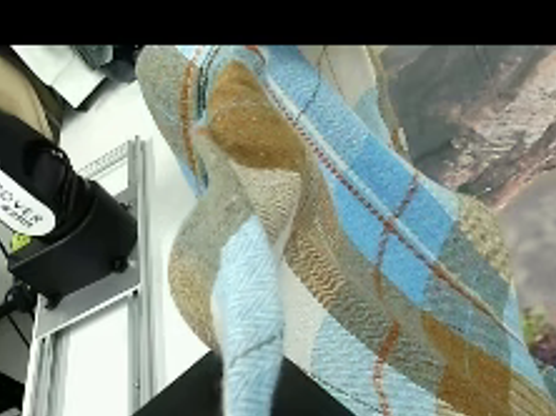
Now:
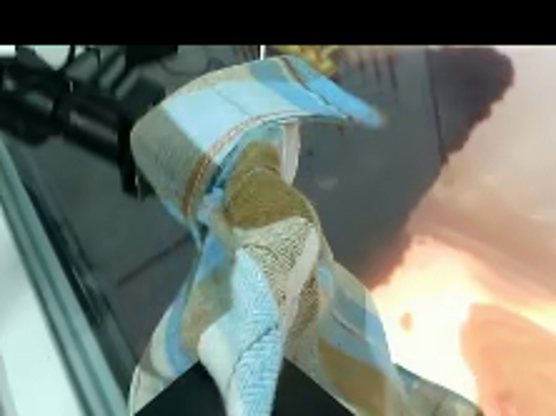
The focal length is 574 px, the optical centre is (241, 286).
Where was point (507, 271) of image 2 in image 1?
out of view
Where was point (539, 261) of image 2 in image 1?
out of view
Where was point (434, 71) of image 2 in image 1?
out of view
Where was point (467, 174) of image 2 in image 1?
out of view
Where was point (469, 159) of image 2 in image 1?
out of view
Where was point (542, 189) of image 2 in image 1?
out of view
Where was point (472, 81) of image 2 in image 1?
out of view
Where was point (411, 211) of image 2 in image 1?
out of view
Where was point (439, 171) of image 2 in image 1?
out of view
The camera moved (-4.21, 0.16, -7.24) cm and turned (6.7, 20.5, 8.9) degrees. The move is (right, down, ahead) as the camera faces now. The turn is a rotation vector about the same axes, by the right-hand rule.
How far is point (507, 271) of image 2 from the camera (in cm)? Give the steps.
Match in image 1: out of view, so can't triangulate
Estimated depth ≈ 50.7 cm
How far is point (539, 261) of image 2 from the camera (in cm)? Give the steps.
Match in image 1: out of view, so can't triangulate
Estimated depth ≈ 50.1 cm
